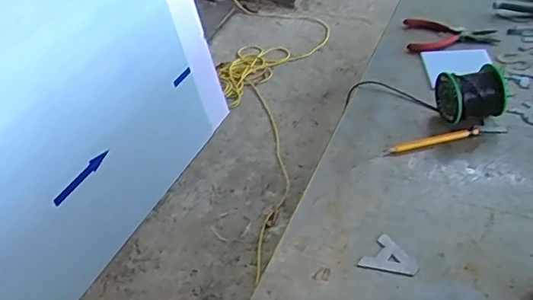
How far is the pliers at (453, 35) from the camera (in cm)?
97.4
